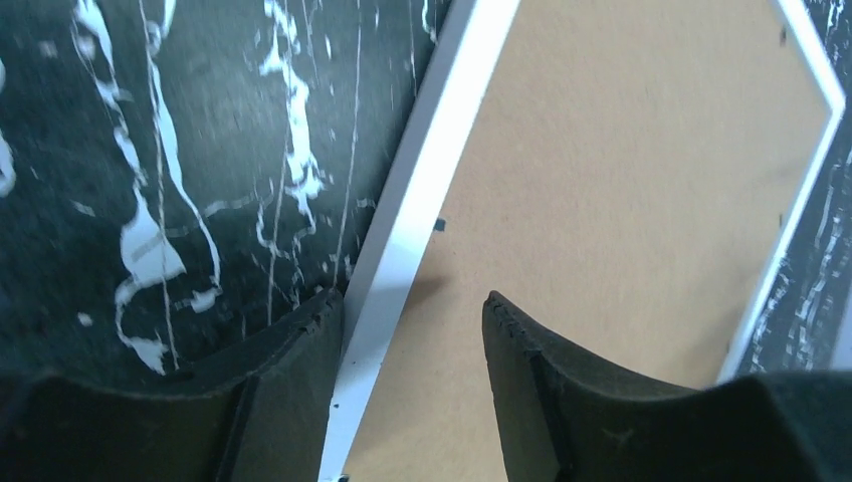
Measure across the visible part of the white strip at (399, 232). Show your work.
True size ≈ 2.1 cm
Edges: (372, 222), (426, 243)
Apparent size = √((426 − 372)² + (243 − 222)²) = 58 px
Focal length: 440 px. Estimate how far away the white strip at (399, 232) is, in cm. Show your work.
Depth = focal length × true size / apparent size = 440 × 2.1 / 58 = 15.9 cm
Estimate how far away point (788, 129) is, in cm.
30.9
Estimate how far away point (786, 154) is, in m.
0.32
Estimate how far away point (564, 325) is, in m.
0.22
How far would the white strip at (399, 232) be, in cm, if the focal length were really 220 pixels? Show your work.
Depth = focal length × true size / apparent size = 220 × 2.1 / 58 = 8.0 cm
